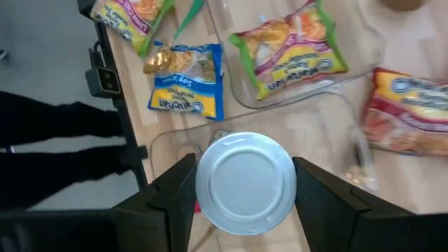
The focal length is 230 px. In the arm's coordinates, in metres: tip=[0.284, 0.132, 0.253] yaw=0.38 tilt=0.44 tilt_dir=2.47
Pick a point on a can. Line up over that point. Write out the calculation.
Can: at (245, 183)
Where the gripper would land: (246, 165)
Offset right in the picture ≈ 0.001 m
Offset up in the picture ≈ -0.006 m
Picture right, in the arm's axes = (cos(yaw), sin(yaw)) = (cos(0.38), sin(0.38)) = (0.929, 0.371)
Picture up, in the arm's axes = (-sin(yaw), cos(yaw)) = (-0.371, 0.929)
Move = offset right × picture right + offset up × picture up = 0.001 × (0.929, 0.371) + (-0.006) × (-0.371, 0.929) = (0.003, -0.005) m
Target = tip + move = (0.284, 0.132) + (0.003, -0.005) = (0.287, 0.127) m
Distance to move = √(0.003² + (-0.005)²) = 0.006 m
Lined up before moving (within 0.02 m)? 0.006 < 0.02, so yes
